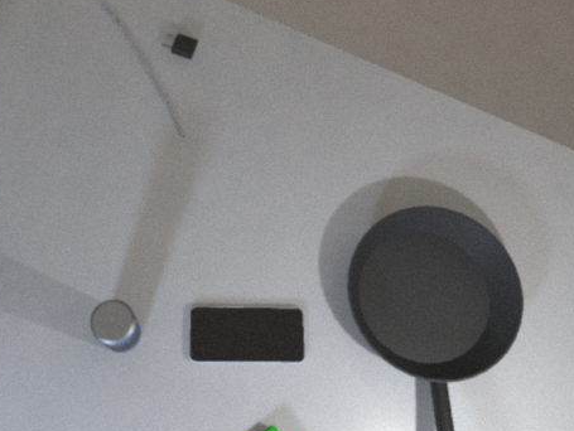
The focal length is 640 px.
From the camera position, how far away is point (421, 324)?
924 millimetres

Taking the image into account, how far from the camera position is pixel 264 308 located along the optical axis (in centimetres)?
88.8

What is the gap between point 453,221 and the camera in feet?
3.099

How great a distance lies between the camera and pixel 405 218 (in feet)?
3.069

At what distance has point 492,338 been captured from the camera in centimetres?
91.8

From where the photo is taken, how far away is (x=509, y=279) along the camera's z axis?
0.931 m

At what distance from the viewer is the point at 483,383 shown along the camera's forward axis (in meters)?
0.919

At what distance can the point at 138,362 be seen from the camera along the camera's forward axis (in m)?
0.847
